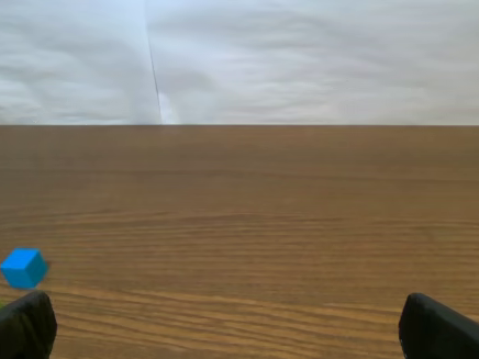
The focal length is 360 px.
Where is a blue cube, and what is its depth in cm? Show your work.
Location: (23, 267)
Edge pixels: (9, 283), (40, 252)
Size in the image = √((40 − 9)² + (283 − 252)²) = 44 px
True size ≈ 4.0 cm
Depth = focal length × true size ÷ size in the image = 360 × 4.0 ÷ 44 = 32.7 cm
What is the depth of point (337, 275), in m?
0.333
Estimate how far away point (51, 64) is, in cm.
62.4
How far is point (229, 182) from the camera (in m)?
0.480
